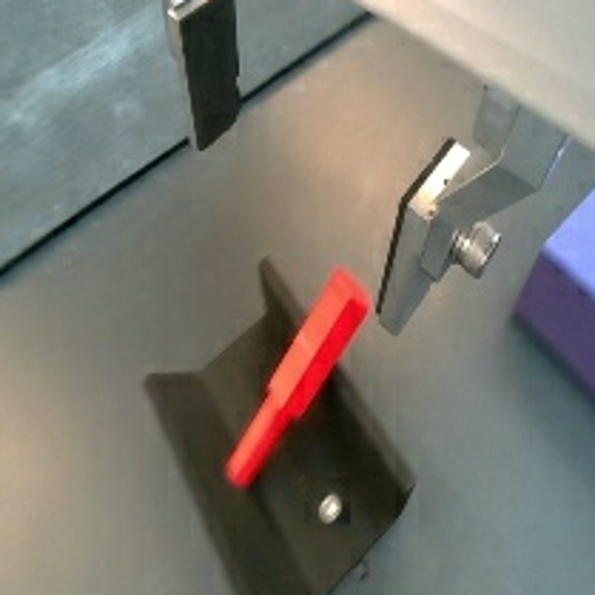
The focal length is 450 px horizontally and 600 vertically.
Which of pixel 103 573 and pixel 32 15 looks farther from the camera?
pixel 32 15

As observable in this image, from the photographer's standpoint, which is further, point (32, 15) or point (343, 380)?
point (32, 15)

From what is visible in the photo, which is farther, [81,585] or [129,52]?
[129,52]

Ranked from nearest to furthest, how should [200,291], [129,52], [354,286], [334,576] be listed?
[354,286], [334,576], [200,291], [129,52]

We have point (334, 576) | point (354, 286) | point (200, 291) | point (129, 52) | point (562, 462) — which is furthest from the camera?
point (129, 52)

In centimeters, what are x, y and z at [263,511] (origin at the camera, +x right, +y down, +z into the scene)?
(-1.8, 8.5, 23.4)

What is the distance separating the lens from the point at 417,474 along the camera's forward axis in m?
0.250

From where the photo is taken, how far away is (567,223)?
24.7 cm

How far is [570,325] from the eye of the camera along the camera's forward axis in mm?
251

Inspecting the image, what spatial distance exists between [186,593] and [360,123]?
28.2cm

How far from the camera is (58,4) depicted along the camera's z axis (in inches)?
12.55

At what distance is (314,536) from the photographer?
23.3cm

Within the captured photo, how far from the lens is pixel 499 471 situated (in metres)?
0.249

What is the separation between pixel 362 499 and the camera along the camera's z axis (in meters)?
0.239

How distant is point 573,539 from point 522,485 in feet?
0.094

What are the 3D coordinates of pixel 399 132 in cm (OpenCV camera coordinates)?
(8.1, -9.9, 35.8)

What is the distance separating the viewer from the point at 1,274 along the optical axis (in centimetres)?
32.2

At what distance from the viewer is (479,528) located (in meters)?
0.238

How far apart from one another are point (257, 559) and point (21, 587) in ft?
0.450

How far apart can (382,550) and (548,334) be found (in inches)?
5.36

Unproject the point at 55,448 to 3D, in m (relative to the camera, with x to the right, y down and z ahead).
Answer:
(-0.149, 0.070, 0.265)

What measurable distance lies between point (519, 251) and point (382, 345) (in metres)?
0.109

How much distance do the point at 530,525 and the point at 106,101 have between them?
0.352 m
